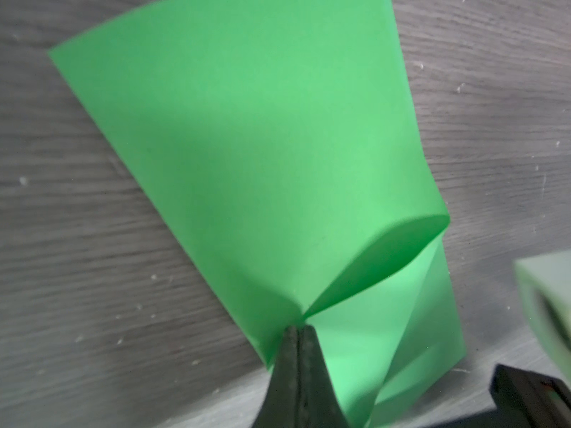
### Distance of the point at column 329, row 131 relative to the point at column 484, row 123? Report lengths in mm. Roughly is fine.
About 85 millimeters

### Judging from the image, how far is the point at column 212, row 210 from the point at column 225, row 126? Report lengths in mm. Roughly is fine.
About 24 millimeters

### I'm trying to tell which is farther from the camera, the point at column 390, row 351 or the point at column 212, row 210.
The point at column 390, row 351

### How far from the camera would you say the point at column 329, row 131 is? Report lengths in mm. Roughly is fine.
About 81 millimeters

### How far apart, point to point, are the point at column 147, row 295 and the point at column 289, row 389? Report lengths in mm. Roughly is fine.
About 50 millimeters

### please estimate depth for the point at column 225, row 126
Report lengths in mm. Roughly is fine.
About 71 millimeters

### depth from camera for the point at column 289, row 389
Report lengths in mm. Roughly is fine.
About 65 millimeters

